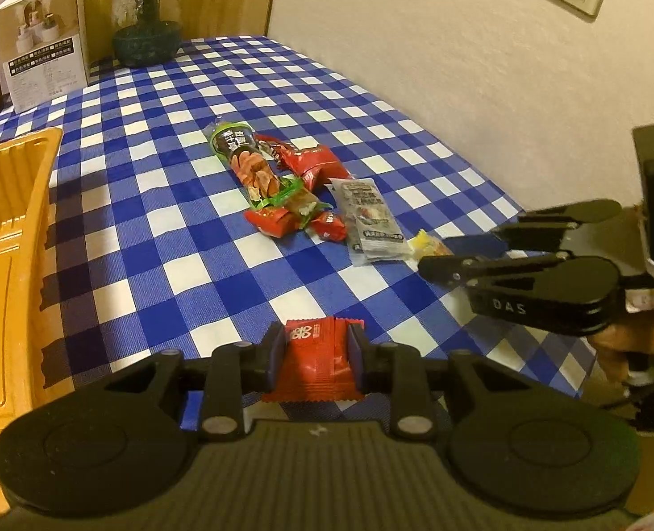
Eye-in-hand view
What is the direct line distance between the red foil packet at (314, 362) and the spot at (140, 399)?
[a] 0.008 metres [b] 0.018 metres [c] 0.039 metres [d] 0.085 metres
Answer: [d] 0.085 metres
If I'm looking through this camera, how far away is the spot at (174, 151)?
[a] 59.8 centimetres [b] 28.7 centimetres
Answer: [b] 28.7 centimetres
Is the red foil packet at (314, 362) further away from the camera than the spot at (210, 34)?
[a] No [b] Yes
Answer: [a] No
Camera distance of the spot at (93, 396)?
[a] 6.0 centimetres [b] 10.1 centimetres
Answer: [a] 6.0 centimetres
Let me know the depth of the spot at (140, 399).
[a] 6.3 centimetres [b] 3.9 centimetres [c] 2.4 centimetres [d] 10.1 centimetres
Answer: [a] 6.3 centimetres
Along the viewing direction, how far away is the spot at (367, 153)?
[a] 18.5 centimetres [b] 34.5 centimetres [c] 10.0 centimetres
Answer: [b] 34.5 centimetres
